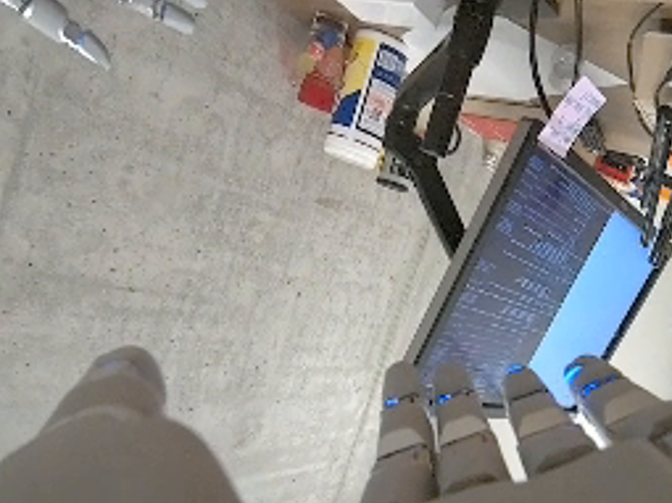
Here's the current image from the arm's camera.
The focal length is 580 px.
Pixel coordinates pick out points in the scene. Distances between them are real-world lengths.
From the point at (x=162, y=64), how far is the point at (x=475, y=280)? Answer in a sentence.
Between the point at (x=162, y=64) and the point at (x=475, y=280), the distance is 0.66 metres.

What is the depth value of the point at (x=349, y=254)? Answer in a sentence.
Relative to the camera, the point at (x=349, y=254) sits at a depth of 1.57 metres.

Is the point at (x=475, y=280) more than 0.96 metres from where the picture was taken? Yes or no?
no

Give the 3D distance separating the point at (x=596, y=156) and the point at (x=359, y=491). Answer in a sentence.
From the point at (x=596, y=156) to the point at (x=359, y=491) it is 1.25 metres.

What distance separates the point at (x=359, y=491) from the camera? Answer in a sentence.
Seen from the camera, the point at (x=359, y=491) lies at a depth of 1.96 metres.

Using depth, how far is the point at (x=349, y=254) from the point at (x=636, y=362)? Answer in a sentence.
Measured point to point, the point at (x=349, y=254) and the point at (x=636, y=362) are 1.21 metres apart.

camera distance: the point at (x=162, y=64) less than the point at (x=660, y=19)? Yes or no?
no

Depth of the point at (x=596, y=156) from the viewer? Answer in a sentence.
The distance between the lens and the point at (x=596, y=156) is 1.35 metres.

